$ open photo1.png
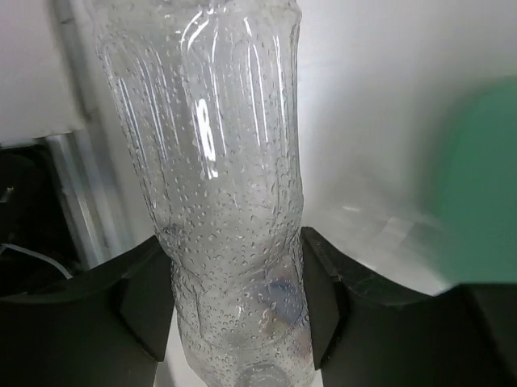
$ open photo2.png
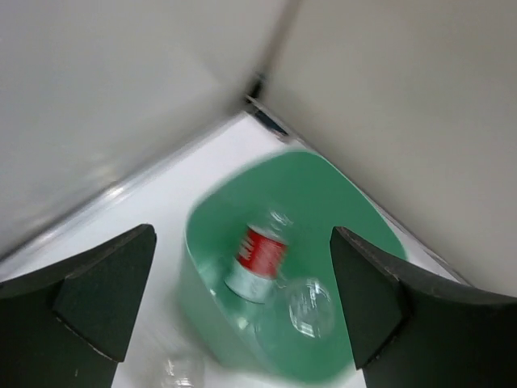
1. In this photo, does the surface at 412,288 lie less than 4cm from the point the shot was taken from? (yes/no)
No.
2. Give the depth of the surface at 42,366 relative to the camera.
Approx. 7cm.
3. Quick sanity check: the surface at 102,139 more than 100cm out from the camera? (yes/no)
No.
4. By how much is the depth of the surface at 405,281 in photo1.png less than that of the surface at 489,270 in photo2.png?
31cm.
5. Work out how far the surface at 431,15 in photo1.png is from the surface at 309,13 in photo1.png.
Approx. 9cm.
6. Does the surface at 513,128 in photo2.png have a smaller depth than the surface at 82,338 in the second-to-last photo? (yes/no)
No.
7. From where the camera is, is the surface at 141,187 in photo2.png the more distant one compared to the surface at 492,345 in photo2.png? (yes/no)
Yes.
